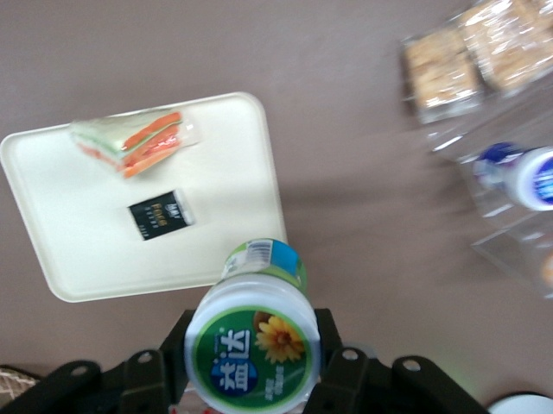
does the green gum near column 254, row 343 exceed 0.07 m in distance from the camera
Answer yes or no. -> yes
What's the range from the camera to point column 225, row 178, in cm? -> 46.8 cm from the camera.
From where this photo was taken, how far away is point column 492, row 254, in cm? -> 48.1 cm.
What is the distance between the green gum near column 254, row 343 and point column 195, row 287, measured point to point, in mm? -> I get 417 mm.
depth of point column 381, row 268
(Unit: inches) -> Estimated at 19.5 in.
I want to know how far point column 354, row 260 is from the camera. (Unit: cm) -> The camera is 49.4 cm from point column 354, row 260.
